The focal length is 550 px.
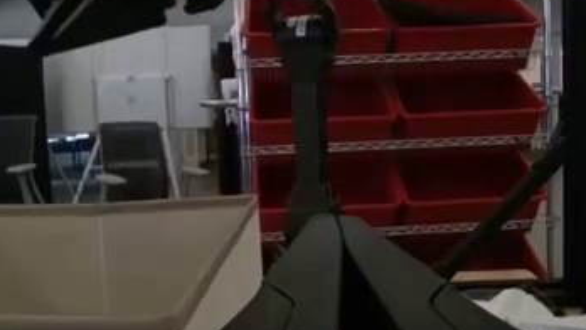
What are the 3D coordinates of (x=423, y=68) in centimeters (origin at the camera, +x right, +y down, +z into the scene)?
(52.9, -39.3, 220.2)

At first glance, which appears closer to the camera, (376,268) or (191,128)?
(376,268)

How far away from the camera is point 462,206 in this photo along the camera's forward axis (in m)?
2.17

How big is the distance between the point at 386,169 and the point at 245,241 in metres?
1.91

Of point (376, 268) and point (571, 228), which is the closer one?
point (376, 268)

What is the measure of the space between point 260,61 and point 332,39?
1.56 metres

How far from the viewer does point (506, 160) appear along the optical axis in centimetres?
224.7

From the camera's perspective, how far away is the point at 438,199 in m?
2.28

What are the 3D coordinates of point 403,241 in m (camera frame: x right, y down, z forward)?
(0.451, 0.313, 2.244)

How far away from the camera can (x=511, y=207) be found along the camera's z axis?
29.86 inches

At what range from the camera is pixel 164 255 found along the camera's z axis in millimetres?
484

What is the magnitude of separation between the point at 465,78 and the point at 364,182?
0.60 m

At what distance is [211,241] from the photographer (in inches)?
18.98

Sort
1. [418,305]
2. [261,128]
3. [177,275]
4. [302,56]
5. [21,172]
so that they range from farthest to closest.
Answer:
[21,172] → [261,128] → [302,56] → [177,275] → [418,305]

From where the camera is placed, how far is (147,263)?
48.5cm

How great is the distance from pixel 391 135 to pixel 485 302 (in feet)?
5.21

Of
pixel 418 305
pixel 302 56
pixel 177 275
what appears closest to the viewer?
pixel 418 305

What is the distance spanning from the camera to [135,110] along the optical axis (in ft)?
15.85

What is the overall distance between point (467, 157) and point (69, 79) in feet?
12.56

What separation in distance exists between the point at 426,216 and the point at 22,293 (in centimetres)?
189.1

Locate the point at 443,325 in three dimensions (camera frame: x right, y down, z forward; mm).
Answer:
(18, 19, 65)

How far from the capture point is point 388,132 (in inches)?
86.36

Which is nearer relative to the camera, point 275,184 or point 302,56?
point 302,56
